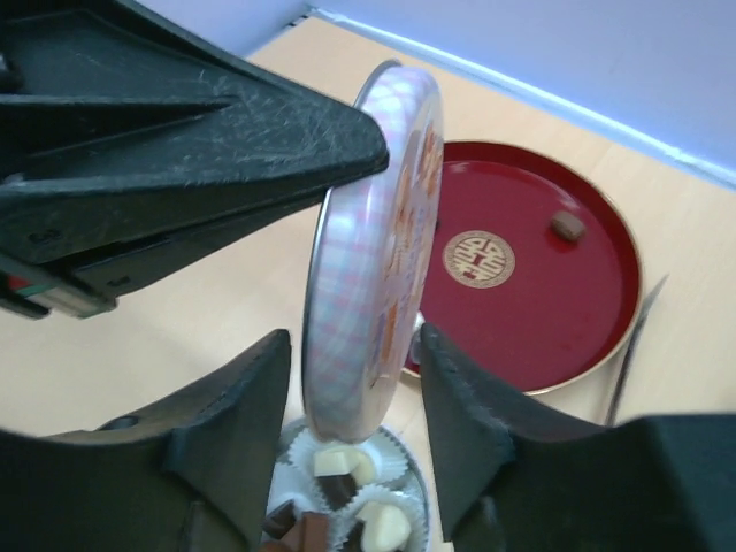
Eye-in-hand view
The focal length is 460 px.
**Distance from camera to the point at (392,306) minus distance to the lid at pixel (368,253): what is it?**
3 cm.

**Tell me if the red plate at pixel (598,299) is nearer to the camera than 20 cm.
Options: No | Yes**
No

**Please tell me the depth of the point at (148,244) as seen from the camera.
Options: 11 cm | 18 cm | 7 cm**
11 cm

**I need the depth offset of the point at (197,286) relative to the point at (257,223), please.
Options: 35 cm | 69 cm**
35 cm

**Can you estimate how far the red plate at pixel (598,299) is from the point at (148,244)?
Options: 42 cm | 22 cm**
42 cm

